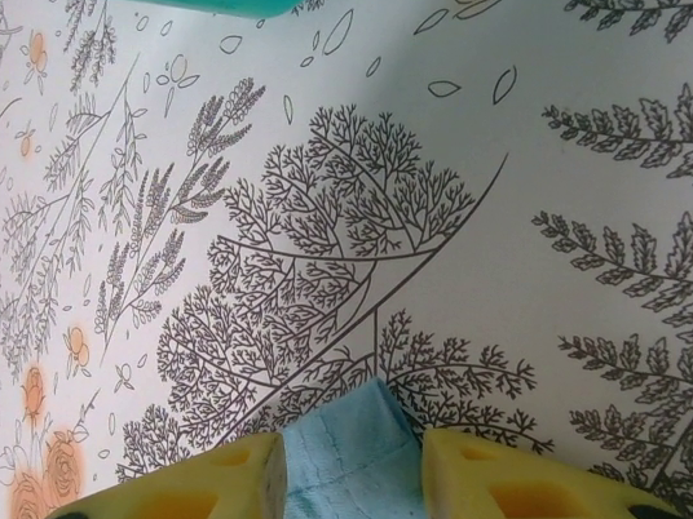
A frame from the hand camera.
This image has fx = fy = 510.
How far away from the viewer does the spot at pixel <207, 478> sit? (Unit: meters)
Approximately 0.073 m.

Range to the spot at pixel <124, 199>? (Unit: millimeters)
It's about 169 mm away.

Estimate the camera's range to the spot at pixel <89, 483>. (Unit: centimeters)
The spot at pixel <89, 483> sits about 17.7 cm away.

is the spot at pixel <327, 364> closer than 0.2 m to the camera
Yes

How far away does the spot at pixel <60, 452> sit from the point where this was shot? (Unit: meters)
Looks like 0.192 m.

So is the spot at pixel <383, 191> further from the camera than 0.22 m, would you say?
No

